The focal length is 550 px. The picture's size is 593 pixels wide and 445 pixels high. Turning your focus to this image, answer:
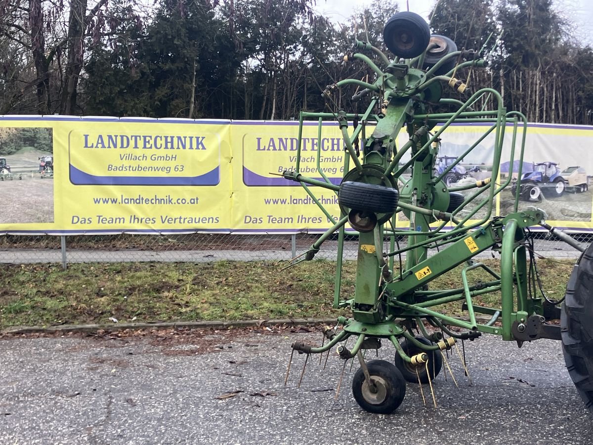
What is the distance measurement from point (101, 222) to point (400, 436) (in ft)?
19.7

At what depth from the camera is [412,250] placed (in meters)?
4.87

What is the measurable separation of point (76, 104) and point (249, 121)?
6.37m

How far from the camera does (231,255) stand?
30.2ft

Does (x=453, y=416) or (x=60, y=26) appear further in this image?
(x=60, y=26)

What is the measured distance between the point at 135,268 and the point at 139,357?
325 centimetres

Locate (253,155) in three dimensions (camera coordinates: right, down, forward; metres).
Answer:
(-0.66, -1.02, 8.47)

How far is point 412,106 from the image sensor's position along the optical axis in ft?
13.9

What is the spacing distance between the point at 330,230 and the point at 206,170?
15.6 ft

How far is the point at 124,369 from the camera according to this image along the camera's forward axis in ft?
15.9

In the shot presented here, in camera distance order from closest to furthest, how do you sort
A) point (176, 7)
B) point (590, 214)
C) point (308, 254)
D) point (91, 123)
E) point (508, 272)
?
point (508, 272)
point (308, 254)
point (91, 123)
point (590, 214)
point (176, 7)

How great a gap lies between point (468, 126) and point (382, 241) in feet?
19.7

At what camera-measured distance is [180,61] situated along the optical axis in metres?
13.7

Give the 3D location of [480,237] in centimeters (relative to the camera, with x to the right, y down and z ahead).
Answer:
(131, 10, 394)

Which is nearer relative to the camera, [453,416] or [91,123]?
[453,416]

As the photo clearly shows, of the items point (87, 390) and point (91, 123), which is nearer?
point (87, 390)

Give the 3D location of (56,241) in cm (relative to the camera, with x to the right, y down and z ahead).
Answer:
(-413, 32, 951)

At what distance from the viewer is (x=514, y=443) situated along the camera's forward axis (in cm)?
348

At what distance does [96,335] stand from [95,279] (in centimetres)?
199

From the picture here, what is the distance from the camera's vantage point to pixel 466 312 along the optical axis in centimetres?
678

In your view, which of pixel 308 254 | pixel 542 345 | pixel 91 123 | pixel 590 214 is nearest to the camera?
pixel 308 254

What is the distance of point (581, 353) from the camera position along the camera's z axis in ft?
10.3

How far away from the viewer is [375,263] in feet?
13.2
